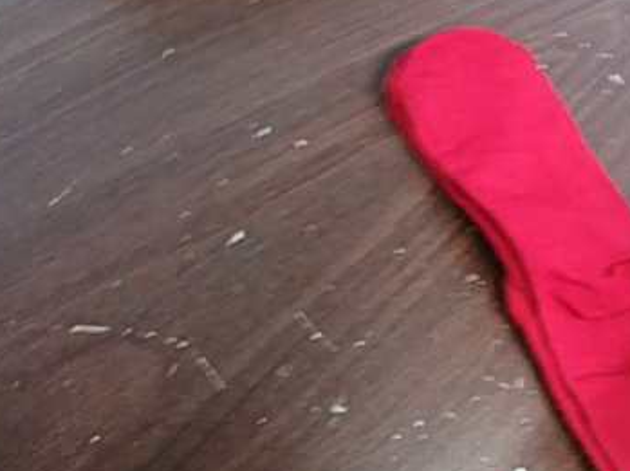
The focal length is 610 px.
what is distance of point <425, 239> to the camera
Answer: 22.9 cm.
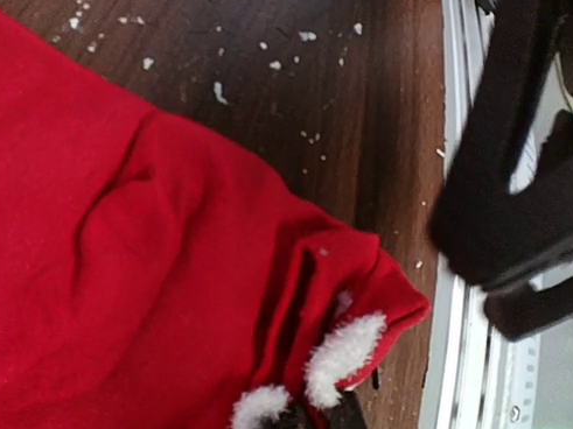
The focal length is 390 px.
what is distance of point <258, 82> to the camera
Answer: 11.1 cm.
